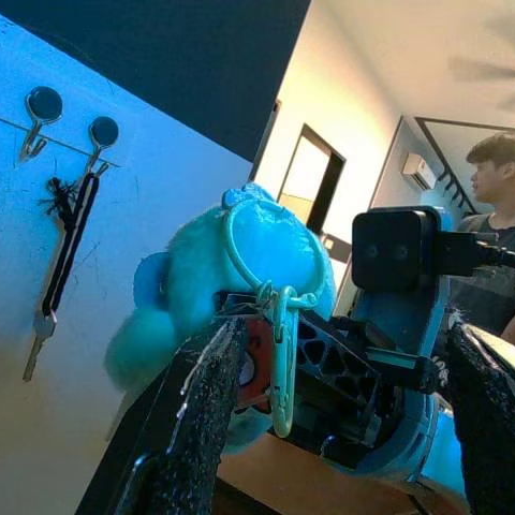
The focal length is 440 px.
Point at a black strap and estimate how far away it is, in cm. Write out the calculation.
Location: (91, 181)
Edge pixels: (46, 316), (94, 172)
Size in pixels = √((94 - 46)² + (316 - 172)²) = 152 px
Physical size ≈ 10.2 cm
Depth = focal length · physical size / size in pixels = 440 · 10.2 / 152 = 29.5 cm
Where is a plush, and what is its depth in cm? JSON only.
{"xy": [177, 281], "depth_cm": 13.3}
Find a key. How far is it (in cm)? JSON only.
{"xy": [46, 324], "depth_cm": 29.2}
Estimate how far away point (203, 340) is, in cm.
9.4
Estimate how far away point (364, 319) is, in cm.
22.6
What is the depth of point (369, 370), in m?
0.157
